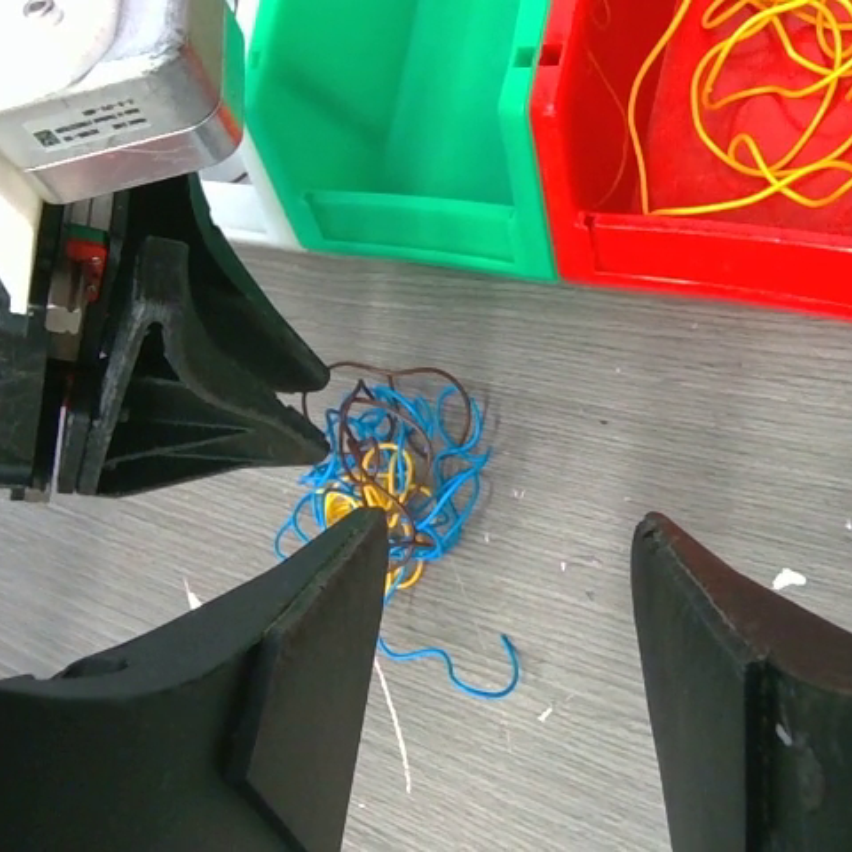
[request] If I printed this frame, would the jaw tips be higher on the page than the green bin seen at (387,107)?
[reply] nope
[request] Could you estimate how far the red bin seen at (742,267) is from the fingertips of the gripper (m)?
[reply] 0.135 m
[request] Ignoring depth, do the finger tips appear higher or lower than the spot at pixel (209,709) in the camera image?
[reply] higher
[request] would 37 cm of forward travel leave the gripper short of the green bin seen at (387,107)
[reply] nope
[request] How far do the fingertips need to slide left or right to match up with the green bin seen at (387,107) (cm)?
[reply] left 5.5 cm
